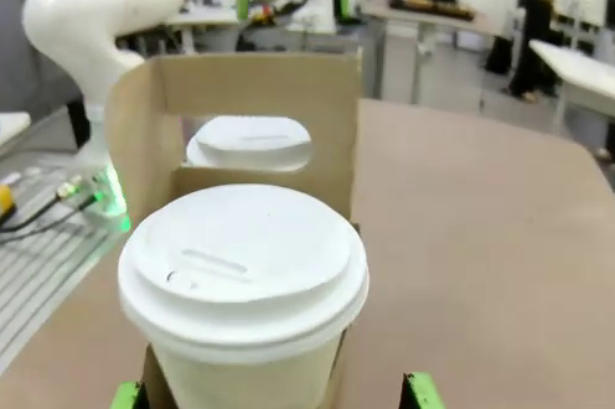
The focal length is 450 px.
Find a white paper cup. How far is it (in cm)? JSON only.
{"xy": [243, 278], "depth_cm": 13.4}
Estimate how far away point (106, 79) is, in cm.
59.3
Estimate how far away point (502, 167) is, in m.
0.541
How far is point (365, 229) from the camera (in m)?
0.445
